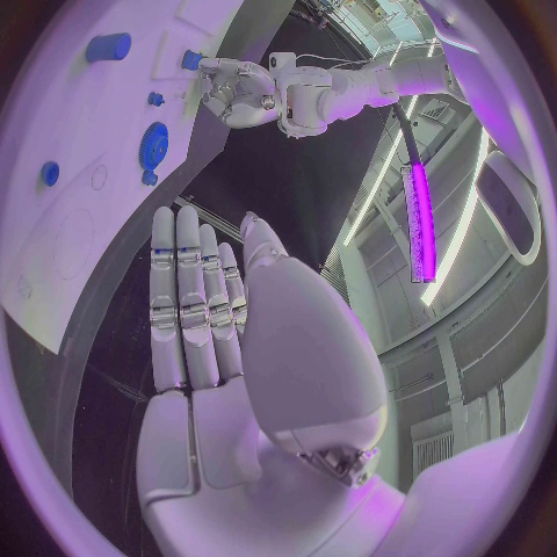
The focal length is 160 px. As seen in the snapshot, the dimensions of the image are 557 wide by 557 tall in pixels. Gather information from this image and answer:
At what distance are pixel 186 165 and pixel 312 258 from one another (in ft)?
4.101

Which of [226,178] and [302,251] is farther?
[302,251]

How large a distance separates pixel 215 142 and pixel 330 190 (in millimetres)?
1002

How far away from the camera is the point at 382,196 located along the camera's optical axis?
8.695 feet

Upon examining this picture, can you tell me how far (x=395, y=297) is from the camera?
86.22 inches

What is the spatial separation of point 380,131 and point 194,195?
165.4 centimetres

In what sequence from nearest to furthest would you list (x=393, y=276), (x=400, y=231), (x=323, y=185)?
(x=323, y=185), (x=400, y=231), (x=393, y=276)

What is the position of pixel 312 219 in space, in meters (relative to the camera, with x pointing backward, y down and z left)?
(-1.265, -0.394, -0.334)

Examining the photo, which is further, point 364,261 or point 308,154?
point 364,261

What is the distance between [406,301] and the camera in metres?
1.996

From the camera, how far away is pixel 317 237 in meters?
1.352

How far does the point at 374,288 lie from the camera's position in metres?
2.551

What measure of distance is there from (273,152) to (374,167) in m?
3.056

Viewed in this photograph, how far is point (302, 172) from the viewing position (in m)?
1.073

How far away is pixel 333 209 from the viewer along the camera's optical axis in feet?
4.167

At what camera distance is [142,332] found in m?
0.595

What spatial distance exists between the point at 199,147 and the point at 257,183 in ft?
2.340

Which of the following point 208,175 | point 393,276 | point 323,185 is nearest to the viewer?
point 208,175

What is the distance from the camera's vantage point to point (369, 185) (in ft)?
8.747

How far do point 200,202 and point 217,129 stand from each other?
1.936 ft

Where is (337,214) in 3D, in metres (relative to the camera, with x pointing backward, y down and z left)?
(-1.297, -0.461, -0.574)

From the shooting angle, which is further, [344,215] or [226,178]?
[344,215]

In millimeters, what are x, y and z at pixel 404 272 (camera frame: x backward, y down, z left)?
(-2159, -83, -2276)
